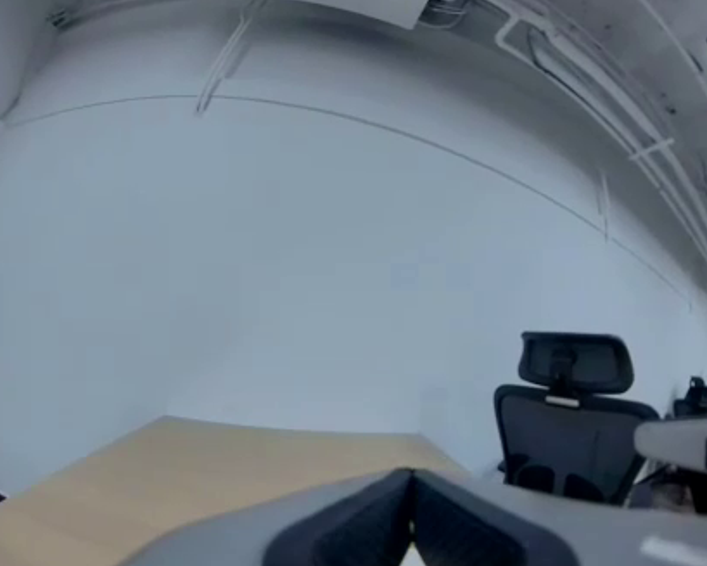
Next, the distance between point (x=533, y=390) and point (x=439, y=269). [inches] -> 24.8 inches
Does point (x=446, y=108) appear closer to the camera than point (x=490, y=270) in this picture? -> nope
Is point (x=533, y=390) less than 10 inches out from the lens? -> nope
How far into the scene is point (x=433, y=364), counting from the camera? [inches] -> 38.6 inches
From the camera's point of view, which is nearer: point (x=197, y=353) or point (x=439, y=269)? -> point (x=197, y=353)
Distance of point (x=433, y=364) relative to point (x=490, y=270)? [inches] -> 21.4 inches
i need the depth for point (x=322, y=393)
[inches] -> 34.7 inches
